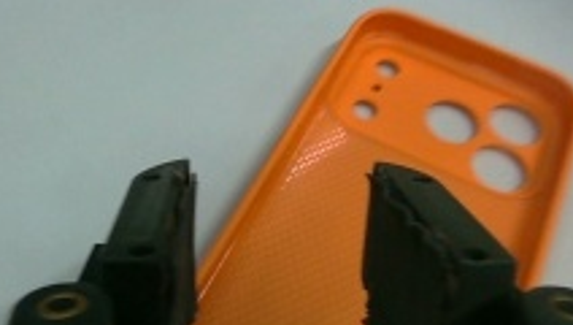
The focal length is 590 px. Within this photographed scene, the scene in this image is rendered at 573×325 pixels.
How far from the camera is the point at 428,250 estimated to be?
0.272 ft

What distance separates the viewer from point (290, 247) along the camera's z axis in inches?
6.17

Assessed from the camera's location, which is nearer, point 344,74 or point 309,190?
point 309,190

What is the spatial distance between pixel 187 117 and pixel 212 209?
0.033 meters

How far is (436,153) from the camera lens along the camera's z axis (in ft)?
0.597

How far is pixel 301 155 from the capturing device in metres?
0.175

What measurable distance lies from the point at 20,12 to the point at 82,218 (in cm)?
8.6

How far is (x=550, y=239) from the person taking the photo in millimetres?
167

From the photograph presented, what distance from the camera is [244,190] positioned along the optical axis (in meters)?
0.166

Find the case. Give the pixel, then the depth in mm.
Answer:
(409,139), 183 mm

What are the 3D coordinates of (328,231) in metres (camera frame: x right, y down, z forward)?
(0.011, 0.019, 0.161)

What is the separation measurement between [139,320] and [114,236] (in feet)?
0.041

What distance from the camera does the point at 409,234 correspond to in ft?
0.293

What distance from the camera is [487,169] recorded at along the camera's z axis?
0.599ft

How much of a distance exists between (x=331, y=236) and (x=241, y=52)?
0.239 ft

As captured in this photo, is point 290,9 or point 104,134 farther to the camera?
point 290,9

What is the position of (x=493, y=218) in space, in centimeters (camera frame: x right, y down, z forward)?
(5.8, 1.6, 17.2)
